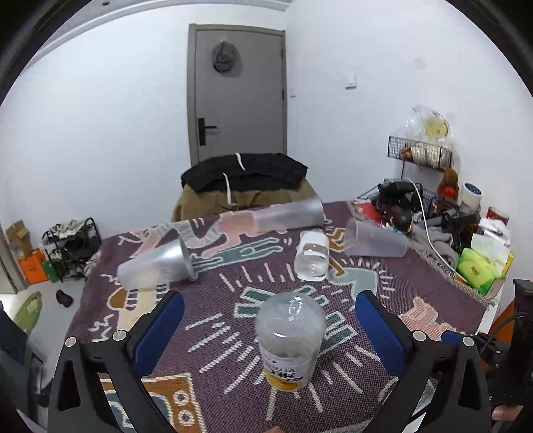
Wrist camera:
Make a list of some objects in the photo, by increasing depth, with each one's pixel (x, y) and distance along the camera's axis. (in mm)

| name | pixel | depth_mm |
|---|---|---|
| clear plastic bottle | [290, 327] | 148 |
| patterned purple tablecloth | [209, 377] | 207 |
| clear plastic cup | [170, 262] | 330 |
| clear plastic bottle | [312, 258] | 354 |
| clear plastic cup | [361, 239] | 397 |
| black wire basket | [435, 157] | 510 |
| clear plastic cup | [308, 212] | 527 |
| black wire basket | [429, 198] | 589 |
| gray door | [242, 109] | 1503 |

